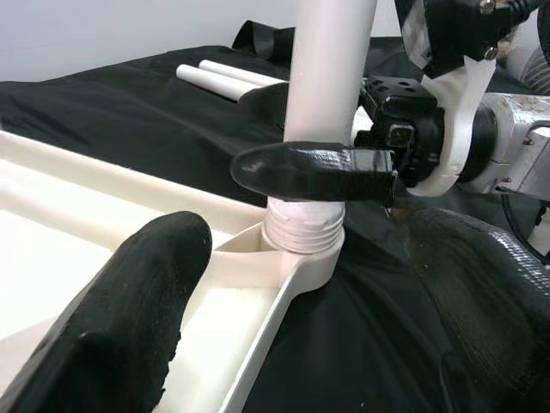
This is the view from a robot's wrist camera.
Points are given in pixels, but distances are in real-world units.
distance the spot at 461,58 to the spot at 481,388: 13.6 cm
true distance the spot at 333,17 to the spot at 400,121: 5.8 cm
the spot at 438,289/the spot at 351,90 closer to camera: the spot at 438,289
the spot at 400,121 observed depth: 17.2 cm
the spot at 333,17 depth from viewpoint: 15.6 cm
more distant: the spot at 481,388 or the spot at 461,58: the spot at 461,58
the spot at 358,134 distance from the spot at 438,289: 12.8 cm
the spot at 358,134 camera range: 19.4 cm
